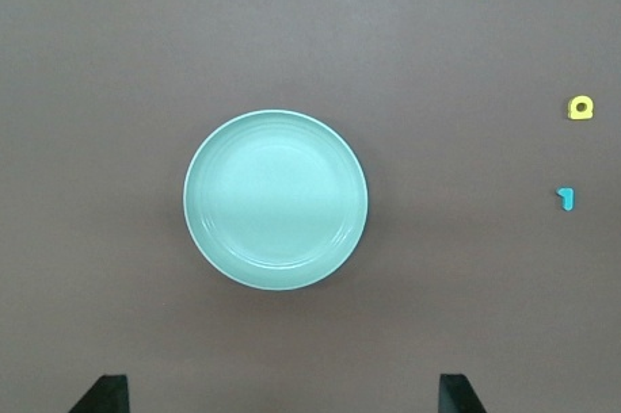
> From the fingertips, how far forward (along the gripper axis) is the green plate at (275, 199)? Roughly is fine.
Around 42 centimetres
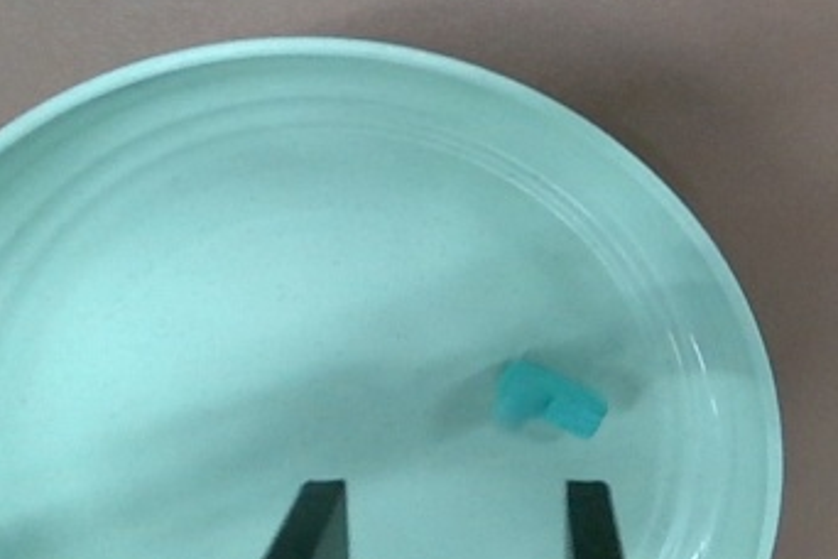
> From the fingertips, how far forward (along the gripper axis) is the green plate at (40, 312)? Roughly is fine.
Around 4 centimetres
